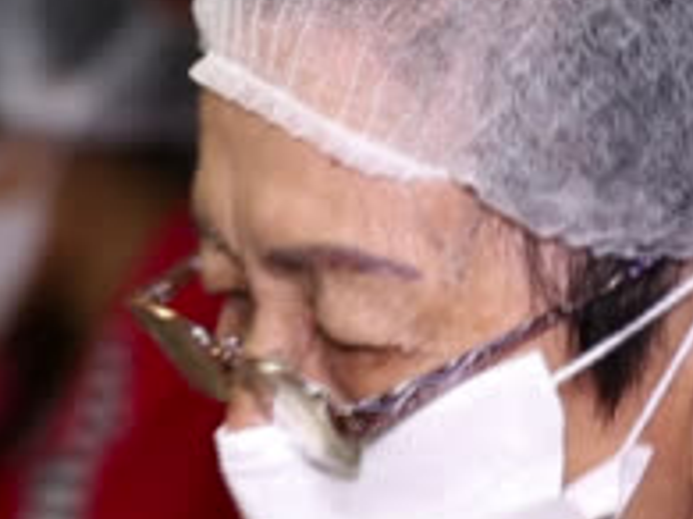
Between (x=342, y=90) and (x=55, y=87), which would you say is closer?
(x=342, y=90)

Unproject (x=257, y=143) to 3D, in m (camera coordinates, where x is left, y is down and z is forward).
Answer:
(0.03, -0.04, 1.07)

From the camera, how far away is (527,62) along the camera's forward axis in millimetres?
1027

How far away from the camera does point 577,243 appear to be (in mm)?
1057

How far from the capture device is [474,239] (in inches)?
42.0

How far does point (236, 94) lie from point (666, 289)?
174 millimetres

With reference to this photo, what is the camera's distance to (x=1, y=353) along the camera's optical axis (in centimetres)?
279

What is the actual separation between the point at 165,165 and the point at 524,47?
128 centimetres

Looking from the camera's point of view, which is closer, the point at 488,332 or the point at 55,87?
the point at 488,332

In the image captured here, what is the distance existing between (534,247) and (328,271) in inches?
3.0

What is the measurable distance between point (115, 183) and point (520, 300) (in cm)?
121

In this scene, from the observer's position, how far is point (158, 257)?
193cm

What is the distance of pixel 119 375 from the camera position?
1.91m

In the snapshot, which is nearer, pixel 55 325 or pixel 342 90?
pixel 342 90

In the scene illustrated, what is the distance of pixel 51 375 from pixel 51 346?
0.23 ft

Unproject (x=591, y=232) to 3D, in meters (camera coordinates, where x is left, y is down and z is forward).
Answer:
(-0.09, -0.01, 1.05)

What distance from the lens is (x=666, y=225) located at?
1056 millimetres

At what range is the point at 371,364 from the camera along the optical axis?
1.09 metres

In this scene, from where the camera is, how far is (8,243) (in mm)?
2365

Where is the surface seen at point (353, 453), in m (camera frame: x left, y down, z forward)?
(0.00, 0.07, 1.09)

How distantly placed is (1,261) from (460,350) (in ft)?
4.38
